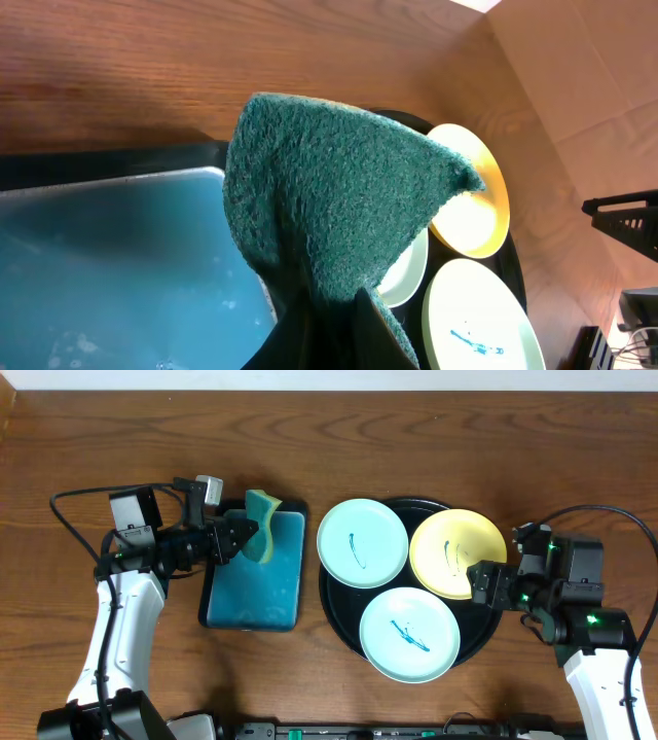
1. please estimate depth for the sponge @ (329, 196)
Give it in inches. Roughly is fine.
4
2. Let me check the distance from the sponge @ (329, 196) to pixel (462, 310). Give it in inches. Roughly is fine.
14
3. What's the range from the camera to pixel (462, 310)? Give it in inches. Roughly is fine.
15
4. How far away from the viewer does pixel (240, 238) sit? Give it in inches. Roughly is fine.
4
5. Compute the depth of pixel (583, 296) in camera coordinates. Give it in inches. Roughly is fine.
25
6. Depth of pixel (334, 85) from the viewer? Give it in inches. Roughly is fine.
16
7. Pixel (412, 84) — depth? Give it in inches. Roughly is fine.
21
